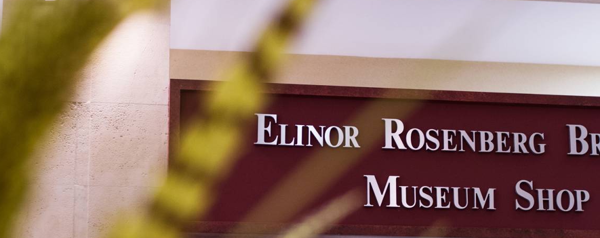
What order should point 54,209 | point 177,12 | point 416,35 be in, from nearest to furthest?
point 54,209 < point 177,12 < point 416,35

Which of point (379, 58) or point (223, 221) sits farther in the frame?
point (379, 58)

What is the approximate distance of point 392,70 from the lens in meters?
6.89

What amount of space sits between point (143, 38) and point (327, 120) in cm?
89

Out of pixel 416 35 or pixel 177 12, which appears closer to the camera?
pixel 177 12

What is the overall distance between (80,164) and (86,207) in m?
0.22

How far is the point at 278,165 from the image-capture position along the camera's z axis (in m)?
4.22

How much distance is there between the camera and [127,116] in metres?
4.26

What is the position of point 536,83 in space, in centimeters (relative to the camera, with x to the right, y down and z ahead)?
(171, -26, 715)

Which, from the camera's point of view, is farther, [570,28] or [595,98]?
[570,28]

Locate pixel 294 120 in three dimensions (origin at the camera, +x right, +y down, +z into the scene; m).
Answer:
(-0.03, 0.01, 4.31)

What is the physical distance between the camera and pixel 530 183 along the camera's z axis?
4.37 meters

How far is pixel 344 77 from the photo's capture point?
22.5ft

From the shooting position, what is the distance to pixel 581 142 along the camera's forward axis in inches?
176

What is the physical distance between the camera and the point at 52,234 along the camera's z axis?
13.3ft

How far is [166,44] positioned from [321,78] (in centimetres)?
257

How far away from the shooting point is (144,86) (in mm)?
4314

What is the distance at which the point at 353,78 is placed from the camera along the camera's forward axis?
686 centimetres

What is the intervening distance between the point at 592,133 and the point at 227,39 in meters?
4.41

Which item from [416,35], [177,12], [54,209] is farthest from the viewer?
[416,35]

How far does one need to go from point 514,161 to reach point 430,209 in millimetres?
448

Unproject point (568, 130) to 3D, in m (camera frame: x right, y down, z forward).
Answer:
(1.22, 0.05, 4.47)

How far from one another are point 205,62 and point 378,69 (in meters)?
1.20
